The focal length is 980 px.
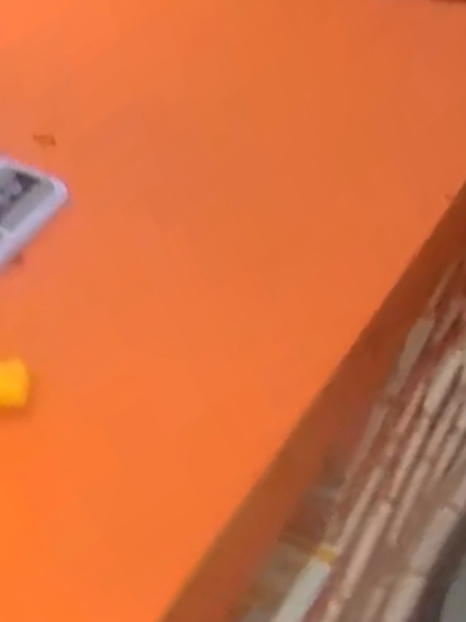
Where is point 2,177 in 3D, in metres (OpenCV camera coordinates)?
(-0.162, -0.092, 0.709)

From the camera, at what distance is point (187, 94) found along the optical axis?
0.79m

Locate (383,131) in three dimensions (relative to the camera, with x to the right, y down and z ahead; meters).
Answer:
(0.098, -0.114, 0.672)

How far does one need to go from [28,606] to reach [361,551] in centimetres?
41.3

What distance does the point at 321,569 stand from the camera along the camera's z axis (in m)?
0.77

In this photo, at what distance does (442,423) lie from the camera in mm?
1032

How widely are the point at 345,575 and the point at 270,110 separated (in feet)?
1.25

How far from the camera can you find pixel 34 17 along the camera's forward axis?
35.85 inches

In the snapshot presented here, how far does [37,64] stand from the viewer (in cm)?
86.9

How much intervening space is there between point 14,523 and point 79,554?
0.137ft

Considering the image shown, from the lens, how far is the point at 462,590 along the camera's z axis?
142.9 centimetres

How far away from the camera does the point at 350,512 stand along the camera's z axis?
0.80m

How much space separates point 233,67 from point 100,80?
126mm

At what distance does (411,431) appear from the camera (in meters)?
0.92

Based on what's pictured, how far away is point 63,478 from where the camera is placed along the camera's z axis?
0.55 metres

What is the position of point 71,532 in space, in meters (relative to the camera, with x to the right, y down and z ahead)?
(-0.092, 0.126, 0.548)
